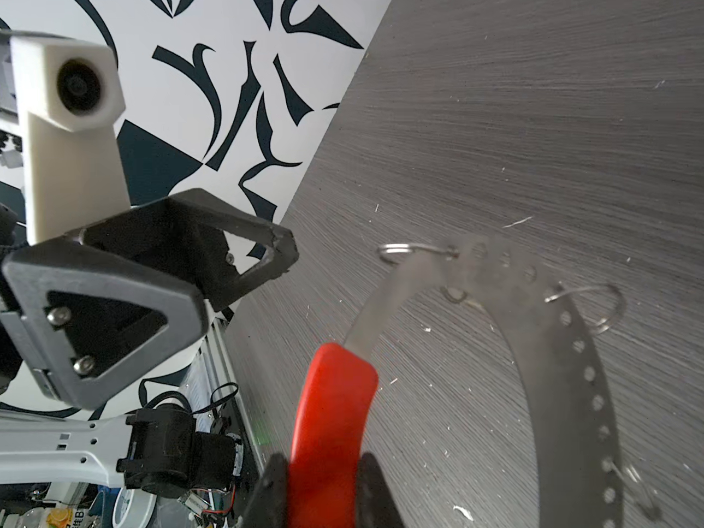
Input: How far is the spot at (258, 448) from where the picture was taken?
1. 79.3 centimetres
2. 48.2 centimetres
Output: 2. 48.2 centimetres
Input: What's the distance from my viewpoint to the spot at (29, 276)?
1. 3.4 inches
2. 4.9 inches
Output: 2. 4.9 inches
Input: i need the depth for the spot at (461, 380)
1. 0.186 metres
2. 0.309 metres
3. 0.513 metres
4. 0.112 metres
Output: 2. 0.309 metres
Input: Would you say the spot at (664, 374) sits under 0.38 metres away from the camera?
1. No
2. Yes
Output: 2. Yes
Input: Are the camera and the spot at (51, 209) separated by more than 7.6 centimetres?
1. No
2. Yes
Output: 2. Yes
